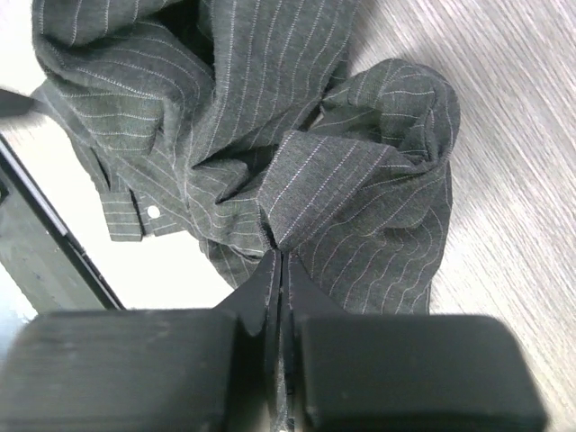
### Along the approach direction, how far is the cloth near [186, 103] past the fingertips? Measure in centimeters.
The cloth near [186, 103] is 7.4 centimeters ahead.

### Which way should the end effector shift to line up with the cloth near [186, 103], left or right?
left

